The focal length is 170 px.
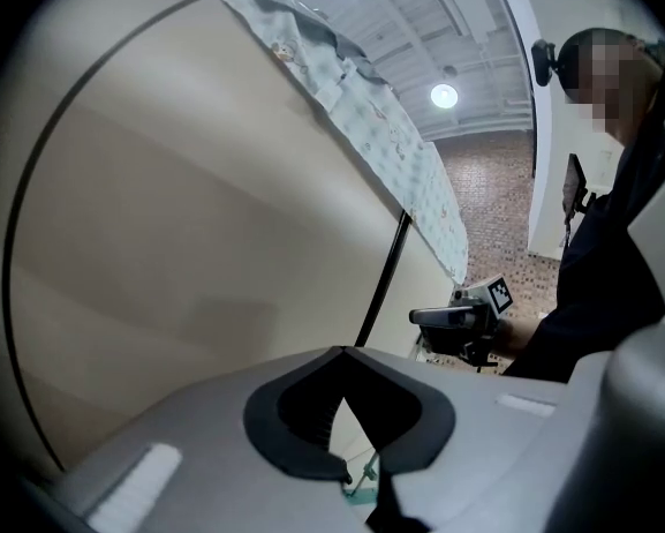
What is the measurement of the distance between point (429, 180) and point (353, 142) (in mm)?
408

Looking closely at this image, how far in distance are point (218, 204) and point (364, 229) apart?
1.133ft

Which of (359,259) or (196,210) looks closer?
(196,210)

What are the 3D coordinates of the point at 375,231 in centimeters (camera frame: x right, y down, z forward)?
(12.2, -10.1, 48.5)

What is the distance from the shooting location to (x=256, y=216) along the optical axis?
295mm

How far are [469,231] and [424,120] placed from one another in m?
3.097

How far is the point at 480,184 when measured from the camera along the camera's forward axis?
2656 millimetres

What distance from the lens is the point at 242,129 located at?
243 mm

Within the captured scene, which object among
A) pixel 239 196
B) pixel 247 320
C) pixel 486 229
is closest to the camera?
pixel 239 196

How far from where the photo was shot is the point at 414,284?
0.678 meters

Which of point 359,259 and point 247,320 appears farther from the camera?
point 359,259

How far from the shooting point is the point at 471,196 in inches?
108.01

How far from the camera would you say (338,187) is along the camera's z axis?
38.6 cm

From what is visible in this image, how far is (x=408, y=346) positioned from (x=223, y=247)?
2.882 feet

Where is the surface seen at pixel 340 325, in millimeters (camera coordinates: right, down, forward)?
(21, 165, 469)

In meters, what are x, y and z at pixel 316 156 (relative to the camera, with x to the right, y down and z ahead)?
(-0.037, -0.238, 0.338)

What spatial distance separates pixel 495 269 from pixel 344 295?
3.217 m

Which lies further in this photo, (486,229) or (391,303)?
(486,229)

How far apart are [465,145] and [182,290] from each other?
5.280 m

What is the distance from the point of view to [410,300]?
68.8 centimetres

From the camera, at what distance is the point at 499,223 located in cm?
231.4

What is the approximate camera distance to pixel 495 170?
96.96 inches

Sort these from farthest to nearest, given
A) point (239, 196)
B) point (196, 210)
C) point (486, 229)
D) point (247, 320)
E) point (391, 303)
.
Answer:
1. point (486, 229)
2. point (391, 303)
3. point (247, 320)
4. point (239, 196)
5. point (196, 210)
